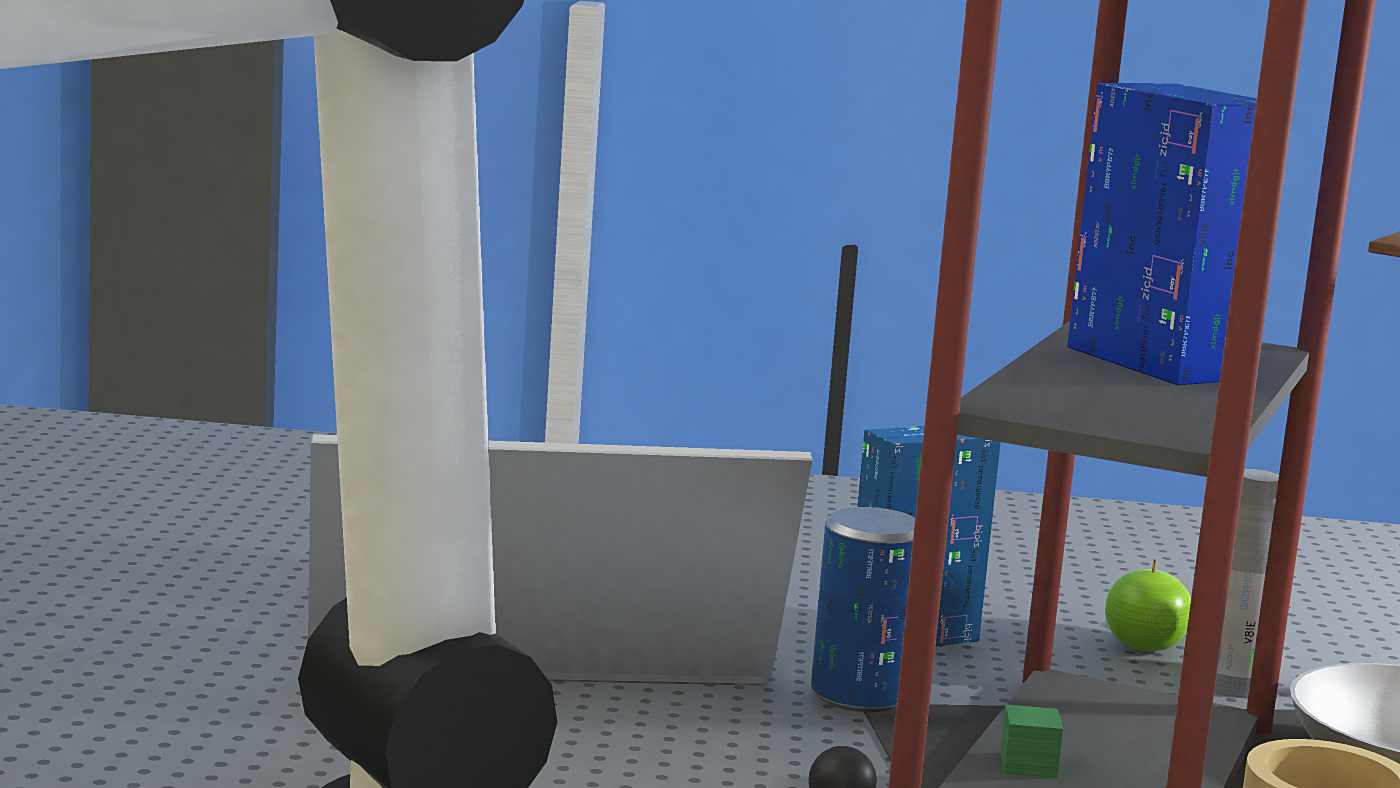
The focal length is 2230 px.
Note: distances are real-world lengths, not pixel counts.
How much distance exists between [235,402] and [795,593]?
68.53 inches

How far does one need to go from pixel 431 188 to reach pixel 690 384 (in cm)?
271.9

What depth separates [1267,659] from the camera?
1454 mm

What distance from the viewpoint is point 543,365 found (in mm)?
3643

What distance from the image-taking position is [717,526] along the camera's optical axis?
1401mm

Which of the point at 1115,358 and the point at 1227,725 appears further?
the point at 1227,725

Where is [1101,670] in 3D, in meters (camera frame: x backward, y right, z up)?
(-1.566, 0.282, -0.194)

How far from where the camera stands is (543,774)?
1.32 metres

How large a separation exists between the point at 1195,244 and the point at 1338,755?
32.0 centimetres

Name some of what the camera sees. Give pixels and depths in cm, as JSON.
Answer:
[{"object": "laptop", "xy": [619, 556], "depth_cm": 140.9}, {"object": "box", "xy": [1161, 228], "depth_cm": 128.7}]

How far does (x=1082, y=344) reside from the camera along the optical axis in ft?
4.44

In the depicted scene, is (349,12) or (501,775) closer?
(349,12)

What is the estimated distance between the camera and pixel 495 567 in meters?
1.41

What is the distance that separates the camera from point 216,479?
73.14 inches

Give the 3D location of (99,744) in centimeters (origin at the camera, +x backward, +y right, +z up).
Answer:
(-132.1, -35.6, -20.8)

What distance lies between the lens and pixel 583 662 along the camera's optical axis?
1464 millimetres

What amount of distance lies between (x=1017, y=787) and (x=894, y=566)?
6.83 inches

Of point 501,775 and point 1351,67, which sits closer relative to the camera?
point 501,775
